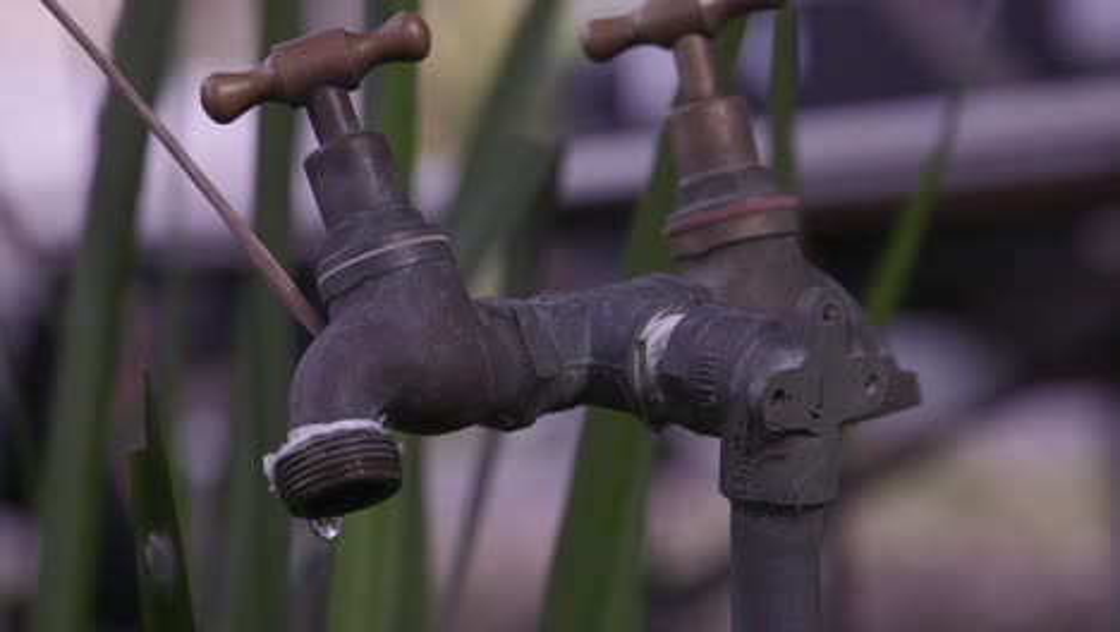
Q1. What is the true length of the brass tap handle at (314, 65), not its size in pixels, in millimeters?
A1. 54 millimeters

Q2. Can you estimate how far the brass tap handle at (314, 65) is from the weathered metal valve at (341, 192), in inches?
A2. 1 inch

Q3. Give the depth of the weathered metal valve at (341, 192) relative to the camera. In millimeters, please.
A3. 581 millimeters

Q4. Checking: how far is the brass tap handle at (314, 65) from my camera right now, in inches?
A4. 23 inches

